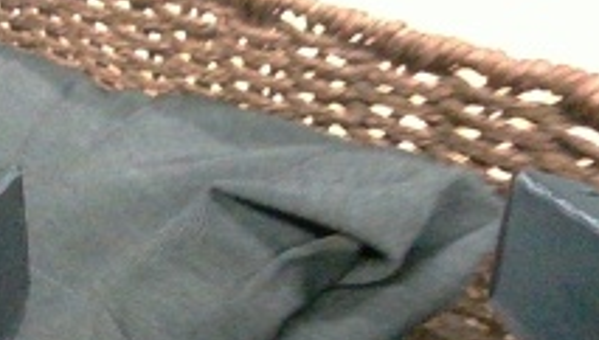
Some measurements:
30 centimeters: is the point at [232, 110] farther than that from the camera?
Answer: No.
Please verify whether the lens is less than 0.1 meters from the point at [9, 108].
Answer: No.
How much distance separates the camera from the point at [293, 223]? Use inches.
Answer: That's 6.1 inches.
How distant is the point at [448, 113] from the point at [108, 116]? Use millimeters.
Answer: Around 121 millimeters.
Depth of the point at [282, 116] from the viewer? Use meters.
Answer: 0.219 meters from the camera.
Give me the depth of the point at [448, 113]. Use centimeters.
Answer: Approximately 18.6 centimeters.
